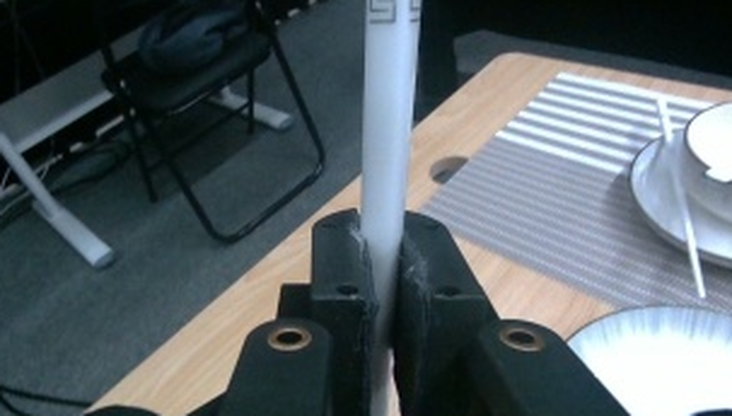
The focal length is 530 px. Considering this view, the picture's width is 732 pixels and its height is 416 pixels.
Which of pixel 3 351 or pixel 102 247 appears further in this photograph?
pixel 102 247

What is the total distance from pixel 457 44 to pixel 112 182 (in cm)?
126.9

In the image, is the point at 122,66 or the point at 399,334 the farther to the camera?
the point at 122,66

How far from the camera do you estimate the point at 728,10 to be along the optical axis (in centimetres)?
138.1

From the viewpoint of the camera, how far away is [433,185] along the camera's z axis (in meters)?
0.562

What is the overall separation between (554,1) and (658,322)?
1.488 m

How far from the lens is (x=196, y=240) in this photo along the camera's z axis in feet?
4.858

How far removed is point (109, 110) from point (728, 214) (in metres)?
2.076

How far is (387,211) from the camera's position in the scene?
3.62 inches

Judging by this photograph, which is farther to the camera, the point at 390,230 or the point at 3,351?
the point at 3,351

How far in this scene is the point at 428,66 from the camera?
1671 millimetres

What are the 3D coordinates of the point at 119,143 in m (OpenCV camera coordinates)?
(-0.936, -0.242, 1.938)

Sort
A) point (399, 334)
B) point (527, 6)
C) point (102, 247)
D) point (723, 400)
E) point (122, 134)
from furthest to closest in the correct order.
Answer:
point (122, 134), point (527, 6), point (102, 247), point (723, 400), point (399, 334)

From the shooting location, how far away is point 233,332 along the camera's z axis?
458mm

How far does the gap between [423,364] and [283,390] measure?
0.086 ft

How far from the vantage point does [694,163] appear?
42.4 cm

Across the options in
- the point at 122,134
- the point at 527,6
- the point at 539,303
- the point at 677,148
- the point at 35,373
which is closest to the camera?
the point at 539,303

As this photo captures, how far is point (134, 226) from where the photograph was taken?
1.573 meters

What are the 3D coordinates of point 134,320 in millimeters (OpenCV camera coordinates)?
(-597, 288, 1291)

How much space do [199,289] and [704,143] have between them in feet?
3.814

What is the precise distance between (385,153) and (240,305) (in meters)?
0.422

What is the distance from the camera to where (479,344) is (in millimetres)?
73

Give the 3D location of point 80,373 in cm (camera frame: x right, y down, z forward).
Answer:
(-68.9, 39.9, 119.3)
